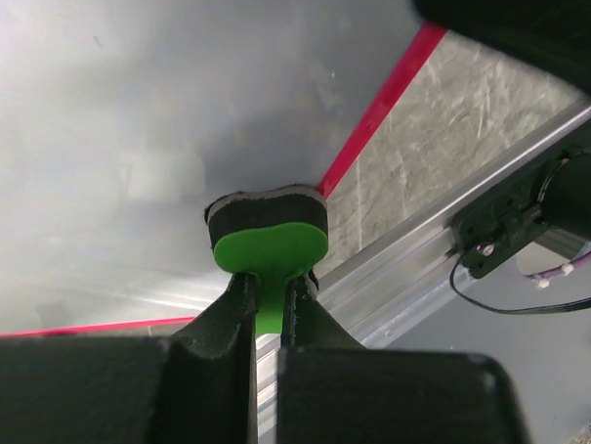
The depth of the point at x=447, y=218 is 29.7 centimeters.
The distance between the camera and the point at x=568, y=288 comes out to 39.5 centimeters.
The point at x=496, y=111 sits 27.5 centimeters from the camera.
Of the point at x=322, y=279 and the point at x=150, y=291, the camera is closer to the point at x=150, y=291.
